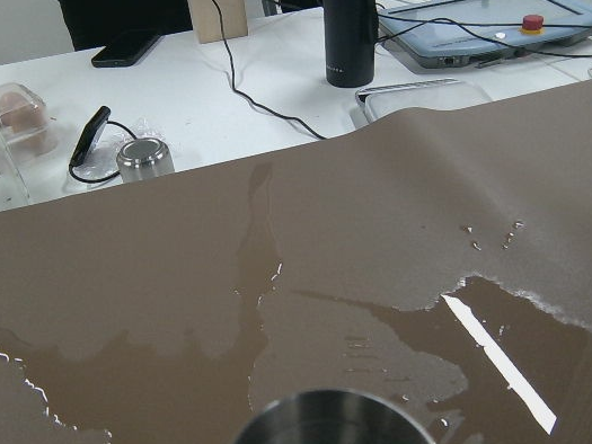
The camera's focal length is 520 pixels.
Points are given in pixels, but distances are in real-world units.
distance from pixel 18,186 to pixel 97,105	36.4 cm.
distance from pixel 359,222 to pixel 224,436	16.7 cm.
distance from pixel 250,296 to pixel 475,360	12.6 cm.
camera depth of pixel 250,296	30.7 cm.
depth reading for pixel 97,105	78.2 cm.
